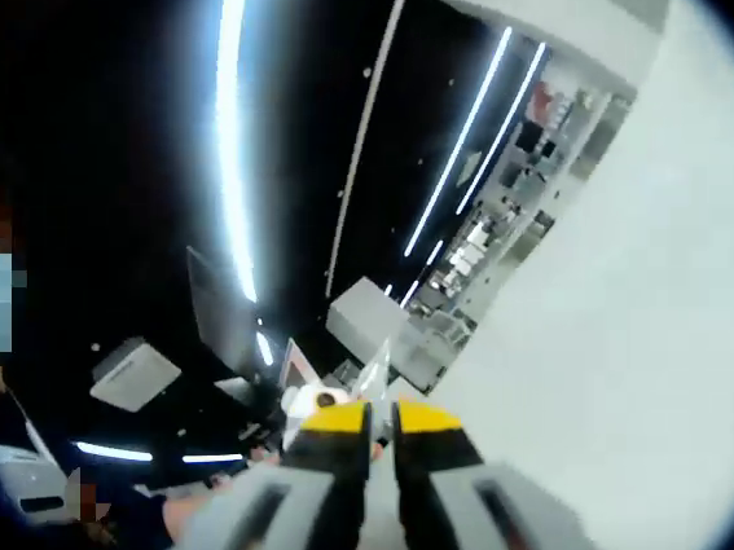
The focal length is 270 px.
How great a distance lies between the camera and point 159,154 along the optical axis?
135.1 cm

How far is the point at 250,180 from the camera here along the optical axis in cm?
215.4

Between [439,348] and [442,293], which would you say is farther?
[442,293]

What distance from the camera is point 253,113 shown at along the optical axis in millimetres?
1666

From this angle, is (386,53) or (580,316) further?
(386,53)

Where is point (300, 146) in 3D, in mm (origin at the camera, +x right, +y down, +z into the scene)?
(-619, -1195, 2284)

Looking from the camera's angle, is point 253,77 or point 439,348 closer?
point 253,77

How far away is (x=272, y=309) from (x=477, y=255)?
3.76 meters

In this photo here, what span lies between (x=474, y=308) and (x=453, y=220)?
11.223 ft

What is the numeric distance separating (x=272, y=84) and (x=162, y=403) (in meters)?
3.94

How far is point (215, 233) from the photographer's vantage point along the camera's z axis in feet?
7.29

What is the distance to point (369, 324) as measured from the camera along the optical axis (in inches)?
192.07

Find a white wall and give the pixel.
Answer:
[637, 341]

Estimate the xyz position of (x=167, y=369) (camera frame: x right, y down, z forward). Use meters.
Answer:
(-2.252, 1.029, 2.309)

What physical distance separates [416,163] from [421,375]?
3.49m

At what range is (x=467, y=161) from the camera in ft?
16.21

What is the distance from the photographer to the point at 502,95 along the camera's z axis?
3.83 m

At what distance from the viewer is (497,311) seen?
0.77m
